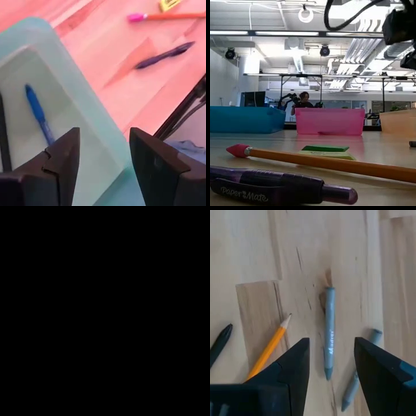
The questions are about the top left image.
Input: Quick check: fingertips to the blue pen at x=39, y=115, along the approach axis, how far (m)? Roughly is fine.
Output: Looks like 0.12 meters.
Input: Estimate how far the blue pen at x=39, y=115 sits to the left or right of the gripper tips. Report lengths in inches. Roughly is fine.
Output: I'd say 3 inches left.
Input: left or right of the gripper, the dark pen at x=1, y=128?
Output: I'm going with left.
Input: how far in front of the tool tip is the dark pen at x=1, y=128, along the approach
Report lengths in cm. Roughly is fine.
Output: I'd say 10 centimeters.
